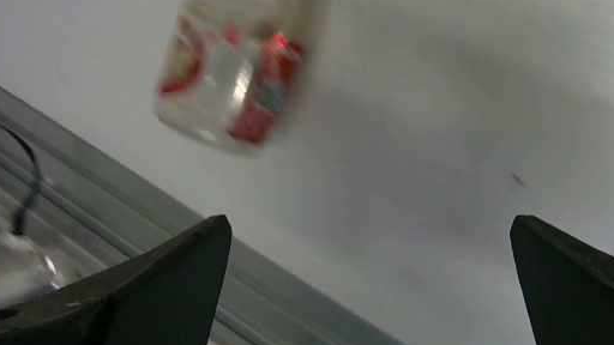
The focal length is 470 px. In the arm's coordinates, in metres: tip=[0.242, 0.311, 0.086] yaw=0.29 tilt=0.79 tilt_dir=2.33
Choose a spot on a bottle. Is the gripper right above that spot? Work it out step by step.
Bottle: pixel (251, 11)
Where the gripper would land: (451, 170)
Gap right in the picture ≈ -0.088 m
Gap up in the picture ≈ 0.077 m
Picture right, in the arm's axes = (cos(yaw), sin(yaw)) = (cos(0.29), sin(0.29)) = (0.958, 0.286)
Picture up, in the arm's axes = (-sin(yaw), cos(yaw)) = (-0.286, 0.958)
Move = gap right × picture right + gap up × picture up = -0.088 × (0.958, 0.286) + 0.077 × (-0.286, 0.958) = (-0.106, 0.049) m
New position = tip + move = (0.242, 0.311) + (-0.106, 0.049) = (0.136, 0.360) m
Length of the move = √((-0.106)² + 0.049²) = 0.117 m
Lined up (within 0.02 m)? 0.117 ≥ 0.02, so no
